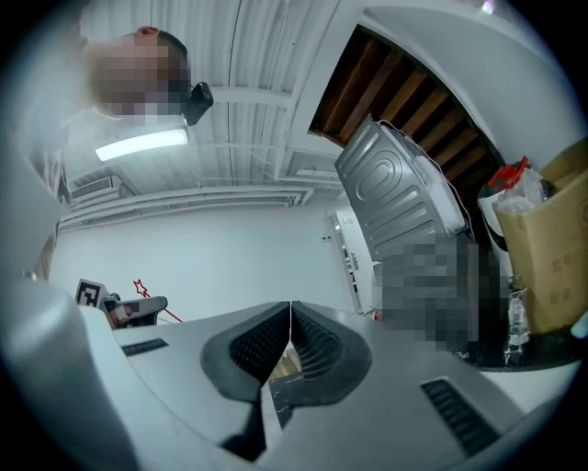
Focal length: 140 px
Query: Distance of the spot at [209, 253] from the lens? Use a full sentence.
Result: The distance between the lens and the spot at [209, 253] is 2008 millimeters.
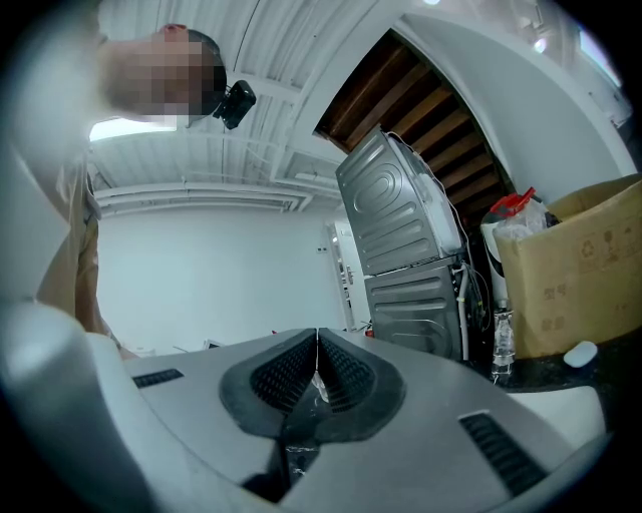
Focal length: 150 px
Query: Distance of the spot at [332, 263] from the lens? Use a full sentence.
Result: The distance between the lens and the spot at [332, 263] is 2667 millimeters.
